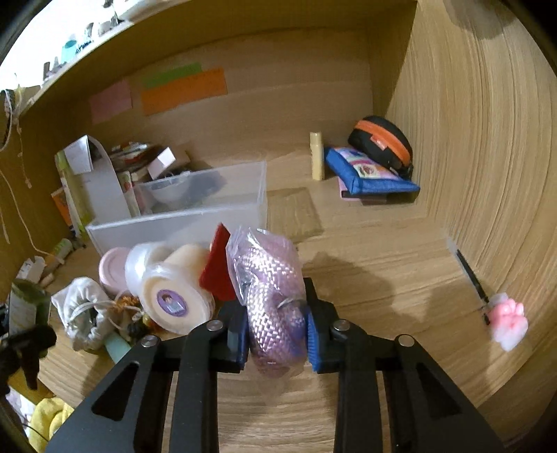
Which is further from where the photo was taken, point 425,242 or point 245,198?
point 245,198

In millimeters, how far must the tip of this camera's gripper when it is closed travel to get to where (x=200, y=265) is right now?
80

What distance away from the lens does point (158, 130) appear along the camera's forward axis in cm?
41.0

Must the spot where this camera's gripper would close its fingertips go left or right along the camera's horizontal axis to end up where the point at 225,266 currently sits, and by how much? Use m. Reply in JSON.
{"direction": "left", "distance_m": 0.040}

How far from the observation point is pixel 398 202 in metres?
0.328

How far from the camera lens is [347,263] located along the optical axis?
22.7cm

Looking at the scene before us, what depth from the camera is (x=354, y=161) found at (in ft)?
1.067

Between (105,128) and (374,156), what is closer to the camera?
(374,156)

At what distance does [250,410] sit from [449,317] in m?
0.185

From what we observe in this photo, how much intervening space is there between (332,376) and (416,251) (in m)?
0.183

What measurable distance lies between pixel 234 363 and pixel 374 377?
47 mm

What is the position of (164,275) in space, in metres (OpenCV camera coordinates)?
(-0.083, 0.032, 0.144)

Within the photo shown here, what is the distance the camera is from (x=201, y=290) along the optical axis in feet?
0.496

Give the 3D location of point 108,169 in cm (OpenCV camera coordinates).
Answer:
(-33.4, -12.4, 32.3)

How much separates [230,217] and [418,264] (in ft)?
0.708

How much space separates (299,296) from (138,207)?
37.9cm

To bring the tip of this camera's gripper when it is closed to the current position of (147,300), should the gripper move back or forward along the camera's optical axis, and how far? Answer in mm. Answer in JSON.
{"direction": "forward", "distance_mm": 26}

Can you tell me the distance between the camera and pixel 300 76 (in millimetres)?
363

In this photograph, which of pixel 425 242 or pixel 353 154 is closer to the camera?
pixel 425 242

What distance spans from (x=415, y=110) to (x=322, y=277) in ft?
0.977

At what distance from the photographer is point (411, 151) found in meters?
0.286

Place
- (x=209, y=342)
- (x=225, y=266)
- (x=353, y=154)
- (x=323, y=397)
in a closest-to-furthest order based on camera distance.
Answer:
(x=209, y=342), (x=323, y=397), (x=225, y=266), (x=353, y=154)

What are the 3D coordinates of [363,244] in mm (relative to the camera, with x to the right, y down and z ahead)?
(110, 15, 250)

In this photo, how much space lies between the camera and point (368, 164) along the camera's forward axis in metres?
0.316

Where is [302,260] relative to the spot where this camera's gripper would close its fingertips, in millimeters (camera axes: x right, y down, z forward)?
(30, -4, 112)

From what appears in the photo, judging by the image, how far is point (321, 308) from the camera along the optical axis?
0.298 feet

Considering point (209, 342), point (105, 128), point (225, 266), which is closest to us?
point (209, 342)
